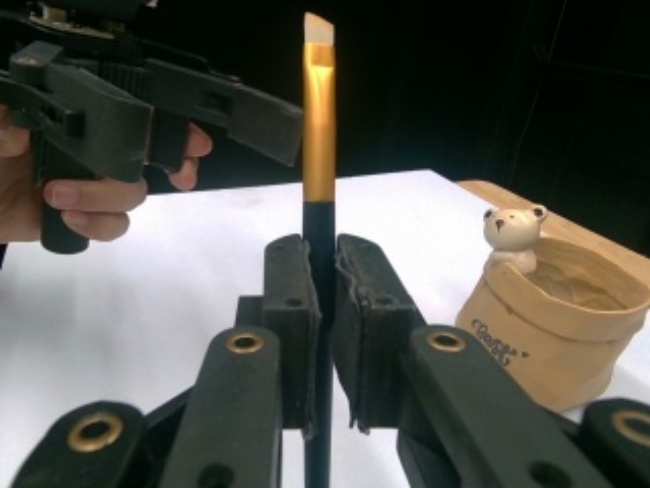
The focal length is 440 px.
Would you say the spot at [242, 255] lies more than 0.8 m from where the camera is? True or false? false
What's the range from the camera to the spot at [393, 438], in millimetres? Its depth is about 234 mm.
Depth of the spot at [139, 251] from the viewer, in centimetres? Depth: 36.7 cm.
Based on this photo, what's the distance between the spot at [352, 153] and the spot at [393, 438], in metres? Somewhere around 1.019 m.
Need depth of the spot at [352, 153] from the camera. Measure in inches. 47.0 in from the camera.
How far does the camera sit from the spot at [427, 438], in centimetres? Its depth is about 6.8 cm.
